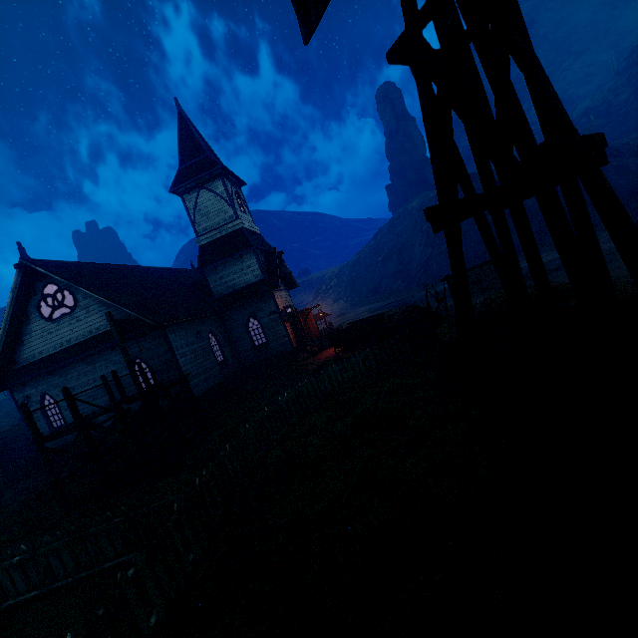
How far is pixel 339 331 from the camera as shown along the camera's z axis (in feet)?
51.3

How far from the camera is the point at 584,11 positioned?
79438 mm

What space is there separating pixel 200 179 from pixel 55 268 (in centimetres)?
985

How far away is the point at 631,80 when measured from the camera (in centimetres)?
5056

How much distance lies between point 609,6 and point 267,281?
115140 millimetres

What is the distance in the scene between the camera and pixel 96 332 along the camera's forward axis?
1614 cm

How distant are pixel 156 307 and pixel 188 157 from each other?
11524mm

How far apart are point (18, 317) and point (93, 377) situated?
16.0ft

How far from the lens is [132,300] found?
628 inches

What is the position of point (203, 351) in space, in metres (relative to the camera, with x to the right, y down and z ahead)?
(-6.55, 1.84, 18.16)

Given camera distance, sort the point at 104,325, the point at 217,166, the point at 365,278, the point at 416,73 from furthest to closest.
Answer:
the point at 365,278
the point at 217,166
the point at 104,325
the point at 416,73

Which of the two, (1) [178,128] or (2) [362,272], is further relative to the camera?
(2) [362,272]

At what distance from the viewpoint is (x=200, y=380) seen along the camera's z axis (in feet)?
55.6

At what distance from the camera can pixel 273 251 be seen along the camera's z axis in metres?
22.0

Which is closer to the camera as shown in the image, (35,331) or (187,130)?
(35,331)

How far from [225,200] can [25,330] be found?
13.2 meters

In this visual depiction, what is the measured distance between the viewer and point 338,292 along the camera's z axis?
212ft

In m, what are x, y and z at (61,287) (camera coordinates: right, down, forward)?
(-13.03, -1.59, 16.12)

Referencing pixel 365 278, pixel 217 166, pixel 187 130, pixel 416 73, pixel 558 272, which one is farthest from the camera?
pixel 365 278

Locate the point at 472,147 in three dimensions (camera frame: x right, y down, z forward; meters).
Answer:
(1.69, -1.90, 3.52)

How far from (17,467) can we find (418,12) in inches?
986

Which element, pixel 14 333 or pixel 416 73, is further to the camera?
pixel 14 333

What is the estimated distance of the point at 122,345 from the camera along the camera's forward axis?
437 inches
